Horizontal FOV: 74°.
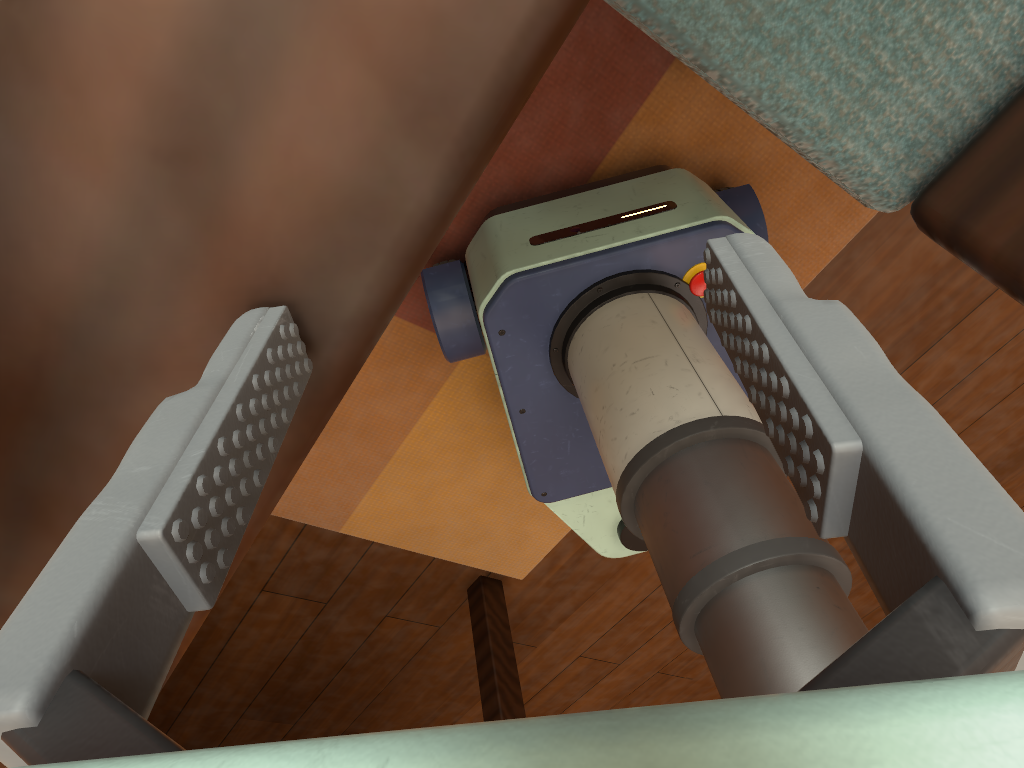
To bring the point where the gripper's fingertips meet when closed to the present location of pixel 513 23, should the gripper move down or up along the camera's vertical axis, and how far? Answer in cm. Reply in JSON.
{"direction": "up", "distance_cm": 4.4}

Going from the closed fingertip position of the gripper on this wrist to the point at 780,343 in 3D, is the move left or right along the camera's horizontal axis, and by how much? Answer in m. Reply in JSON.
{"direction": "right", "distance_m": 0.040}

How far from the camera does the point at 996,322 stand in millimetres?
1248

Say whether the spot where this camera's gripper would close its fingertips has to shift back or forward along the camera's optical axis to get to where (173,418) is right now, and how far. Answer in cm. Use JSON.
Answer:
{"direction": "back", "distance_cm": 3.1}

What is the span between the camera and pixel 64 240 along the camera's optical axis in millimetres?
121

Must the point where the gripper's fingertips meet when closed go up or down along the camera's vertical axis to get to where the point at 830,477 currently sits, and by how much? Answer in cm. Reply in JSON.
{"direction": "down", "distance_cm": 2.6}

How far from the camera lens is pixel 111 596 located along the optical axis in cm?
7.9

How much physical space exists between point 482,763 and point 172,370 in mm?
127

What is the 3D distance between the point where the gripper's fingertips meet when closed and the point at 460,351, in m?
0.79

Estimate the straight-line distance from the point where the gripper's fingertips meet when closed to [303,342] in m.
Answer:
0.04

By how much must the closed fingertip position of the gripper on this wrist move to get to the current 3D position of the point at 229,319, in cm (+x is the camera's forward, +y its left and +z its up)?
(0.3, 5.4, -0.2)

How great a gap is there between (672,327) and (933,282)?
2.387ft

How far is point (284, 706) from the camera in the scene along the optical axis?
1.69m

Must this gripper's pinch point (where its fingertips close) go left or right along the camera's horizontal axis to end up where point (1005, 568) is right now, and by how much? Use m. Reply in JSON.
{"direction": "right", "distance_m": 0.047}

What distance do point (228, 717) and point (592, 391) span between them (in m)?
1.49

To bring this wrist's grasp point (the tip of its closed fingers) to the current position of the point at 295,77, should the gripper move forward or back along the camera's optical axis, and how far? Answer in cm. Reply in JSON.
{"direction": "back", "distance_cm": 2.3}

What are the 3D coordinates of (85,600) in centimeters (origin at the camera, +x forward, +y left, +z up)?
(7.5, 4.8, -2.4)

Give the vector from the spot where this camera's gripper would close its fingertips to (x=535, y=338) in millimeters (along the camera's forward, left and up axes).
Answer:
(667, -31, 39)

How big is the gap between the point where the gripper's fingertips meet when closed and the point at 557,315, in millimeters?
657

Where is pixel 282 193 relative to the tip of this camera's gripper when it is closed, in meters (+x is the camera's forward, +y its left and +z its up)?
(-0.012, 0.039, 0.019)
